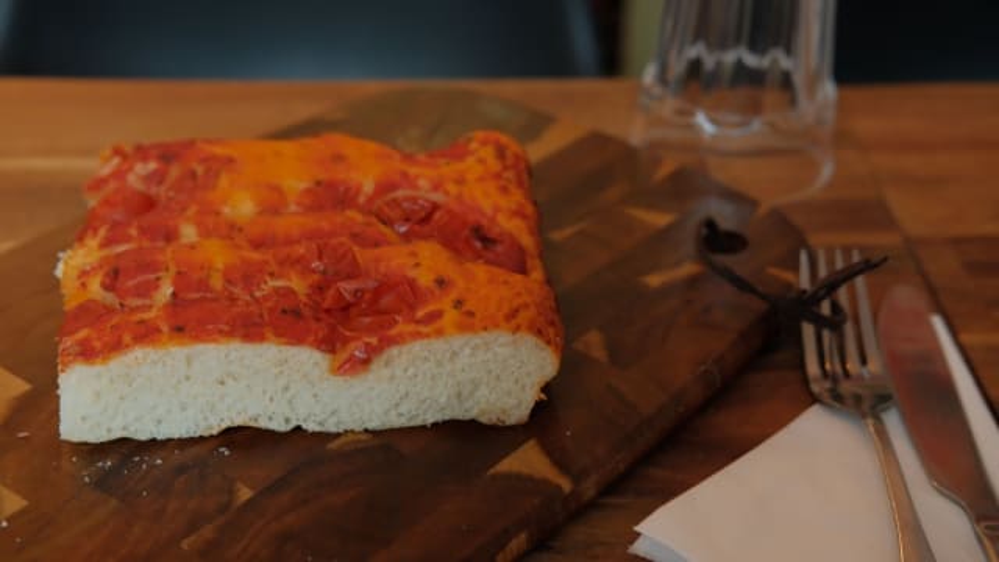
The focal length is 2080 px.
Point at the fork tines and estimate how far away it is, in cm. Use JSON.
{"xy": [854, 328], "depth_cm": 62.0}
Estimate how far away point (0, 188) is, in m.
0.70
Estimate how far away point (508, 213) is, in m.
0.62
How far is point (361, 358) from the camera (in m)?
0.56
